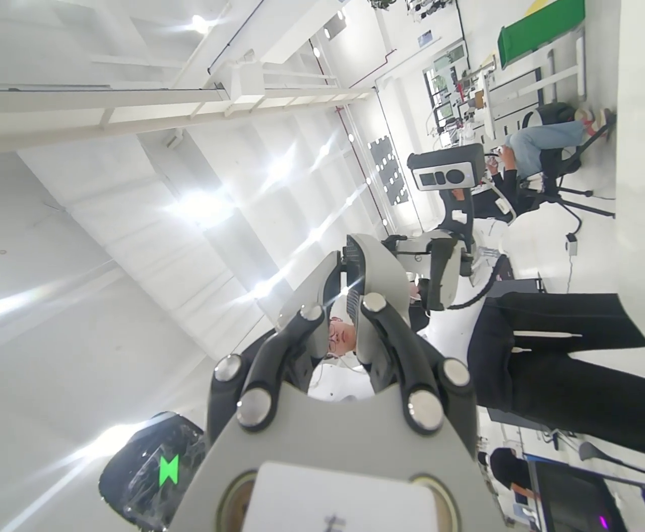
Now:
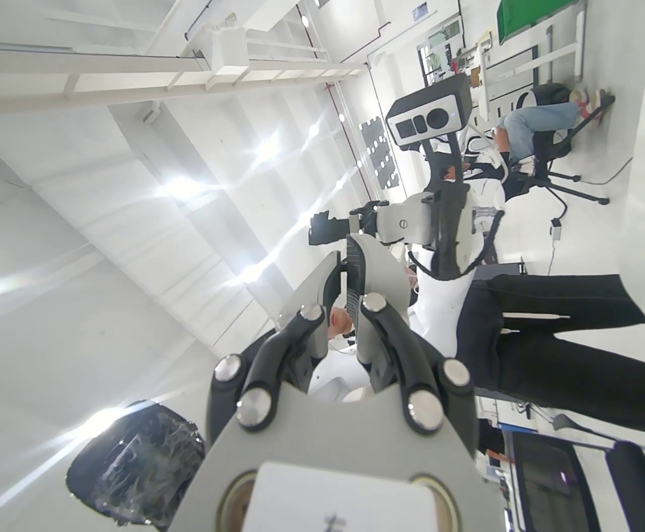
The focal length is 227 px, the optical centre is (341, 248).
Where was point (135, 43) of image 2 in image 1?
[163, 78]
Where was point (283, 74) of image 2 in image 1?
[296, 100]
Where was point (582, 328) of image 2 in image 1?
[596, 348]
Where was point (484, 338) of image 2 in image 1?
[495, 358]
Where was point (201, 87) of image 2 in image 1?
[221, 114]
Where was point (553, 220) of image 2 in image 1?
[568, 235]
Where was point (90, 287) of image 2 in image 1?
[111, 302]
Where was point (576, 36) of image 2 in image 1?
[577, 59]
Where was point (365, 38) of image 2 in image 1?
[372, 65]
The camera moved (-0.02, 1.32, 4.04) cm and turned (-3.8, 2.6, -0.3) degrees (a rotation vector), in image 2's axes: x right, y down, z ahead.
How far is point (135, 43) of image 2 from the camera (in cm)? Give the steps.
Match in image 1: (163, 78)
Lens distortion: small
Without the rotation = (163, 78) rotated by (3.8, -2.6, 0.3) degrees = (136, 45)
Parallax in y = 45 - 43 = 2 px, too small to triangulate
Depth: about 407.0 cm
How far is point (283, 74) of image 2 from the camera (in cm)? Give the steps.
Match in image 1: (296, 100)
Lens distortion: small
Without the rotation = (296, 100) rotated by (3.8, -2.6, 0.3) degrees = (284, 76)
Parallax in y = 76 - 74 = 2 px, too small to triangulate
Depth: about 585.7 cm
